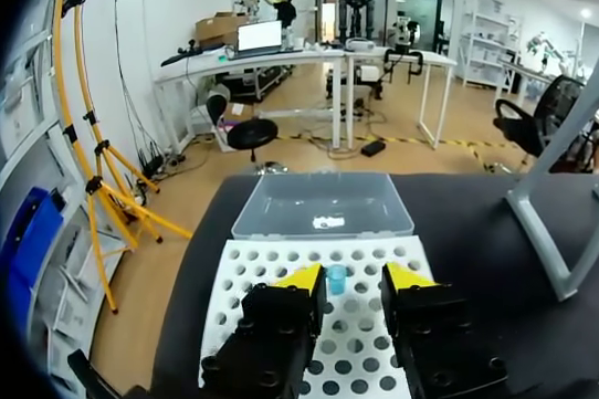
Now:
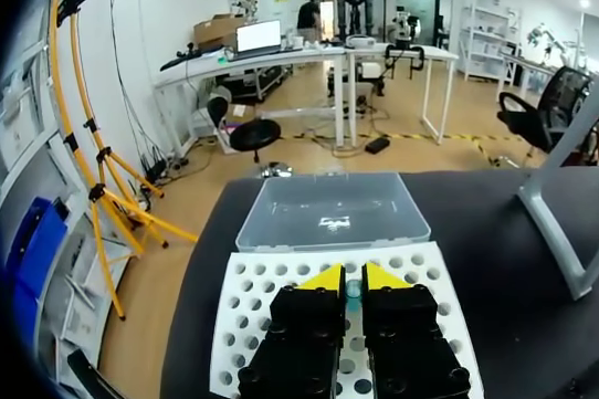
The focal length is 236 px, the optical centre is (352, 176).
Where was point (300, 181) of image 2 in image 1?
[294, 178]
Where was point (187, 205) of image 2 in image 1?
[182, 201]
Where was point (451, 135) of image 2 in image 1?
[447, 140]
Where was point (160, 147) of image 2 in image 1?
[158, 143]
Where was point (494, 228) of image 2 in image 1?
[480, 229]
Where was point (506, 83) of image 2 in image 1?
[504, 90]
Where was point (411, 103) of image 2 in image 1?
[408, 107]
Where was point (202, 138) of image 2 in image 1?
[200, 135]
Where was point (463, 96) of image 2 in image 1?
[461, 102]
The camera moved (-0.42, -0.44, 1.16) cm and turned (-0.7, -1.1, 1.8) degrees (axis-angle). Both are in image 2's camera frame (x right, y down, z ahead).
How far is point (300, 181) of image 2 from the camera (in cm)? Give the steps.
In image 1: (294, 178)
Lens distortion: small
Corrected for the turn = (294, 178) rotated by (0.7, 1.1, -1.8) degrees = (299, 177)
Parallax in y = 177 - 181 = -4 px, too small to triangulate
Estimated depth ≈ 22.6 cm
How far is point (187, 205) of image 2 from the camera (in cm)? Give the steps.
In image 1: (182, 201)
Lens distortion: too large to triangulate
Estimated depth ≈ 132.2 cm
